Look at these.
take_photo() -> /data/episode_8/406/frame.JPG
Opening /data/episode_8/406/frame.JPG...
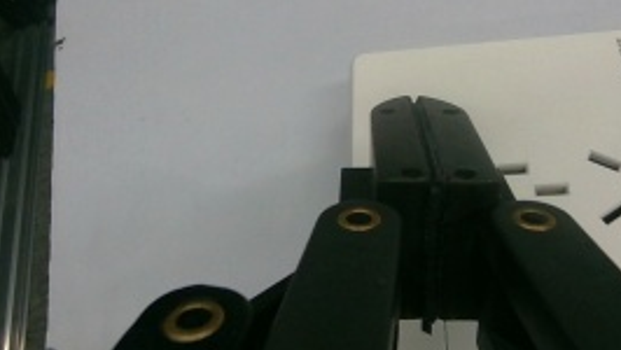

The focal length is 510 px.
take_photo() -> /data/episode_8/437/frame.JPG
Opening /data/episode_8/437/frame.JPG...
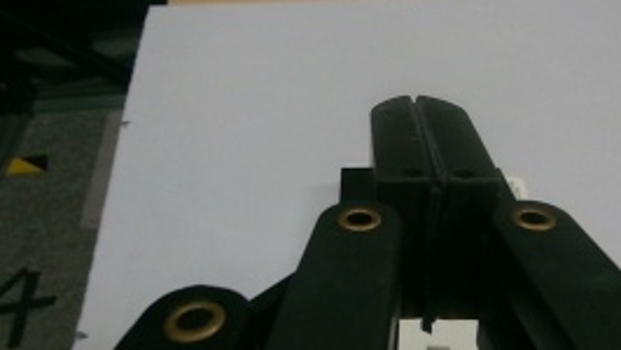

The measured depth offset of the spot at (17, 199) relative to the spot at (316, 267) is 41.0 in.
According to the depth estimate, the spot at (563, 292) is 2.3 in from the camera.
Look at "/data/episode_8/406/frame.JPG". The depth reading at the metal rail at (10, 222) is 39.3 in.
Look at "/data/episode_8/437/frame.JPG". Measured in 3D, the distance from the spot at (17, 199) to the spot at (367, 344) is 47.7 in.
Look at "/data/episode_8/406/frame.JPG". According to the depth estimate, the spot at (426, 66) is 5.6 in from the camera.
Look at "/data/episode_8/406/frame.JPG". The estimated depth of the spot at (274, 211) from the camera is 6.3 in.
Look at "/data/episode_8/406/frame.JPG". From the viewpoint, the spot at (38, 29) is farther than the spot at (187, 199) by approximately 40.8 in.
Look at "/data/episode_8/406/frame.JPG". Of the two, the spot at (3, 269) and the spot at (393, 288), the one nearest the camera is the spot at (393, 288).
